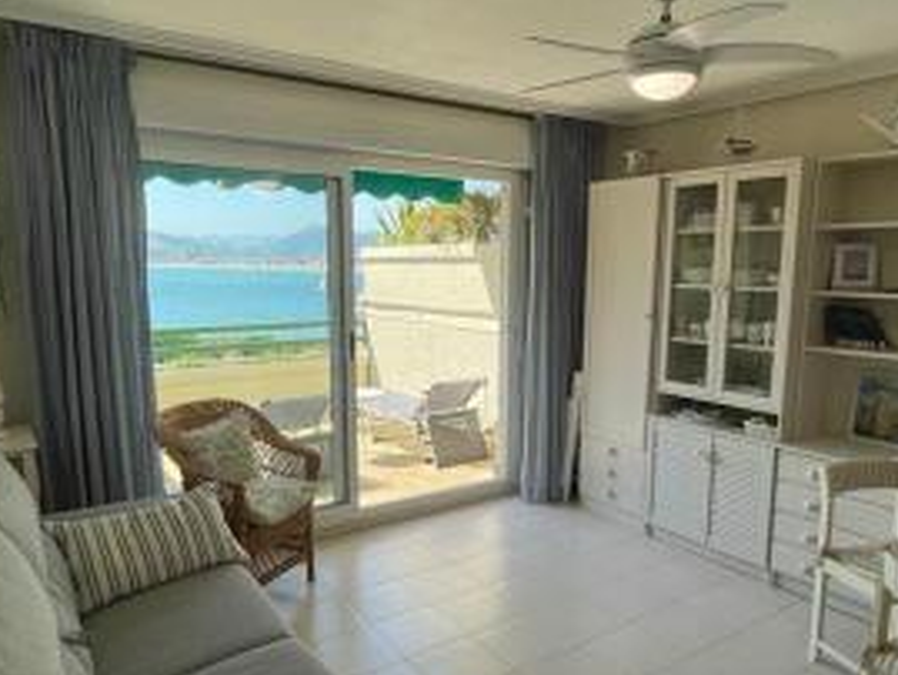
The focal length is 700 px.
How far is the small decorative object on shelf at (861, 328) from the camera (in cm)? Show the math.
Edge pixels: (823, 334), (891, 342)
Actual size ≈ 30.7 cm
Apparent size = √((891 - 823)² + (342 - 334)²) = 68 px
Depth = focal length · actual size / apparent size = 700 · 30.7 / 68 = 316.0 cm
